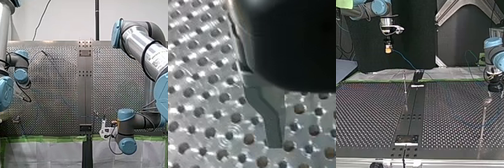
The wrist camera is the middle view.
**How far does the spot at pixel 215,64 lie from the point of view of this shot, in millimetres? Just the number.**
297

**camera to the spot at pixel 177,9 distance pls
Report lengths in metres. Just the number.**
0.343

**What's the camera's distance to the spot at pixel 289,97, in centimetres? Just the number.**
26.2

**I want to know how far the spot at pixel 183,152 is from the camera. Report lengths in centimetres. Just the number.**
26.1

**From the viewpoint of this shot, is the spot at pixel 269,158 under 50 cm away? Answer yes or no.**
Yes.

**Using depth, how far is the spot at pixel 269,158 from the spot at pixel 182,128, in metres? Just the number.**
0.069

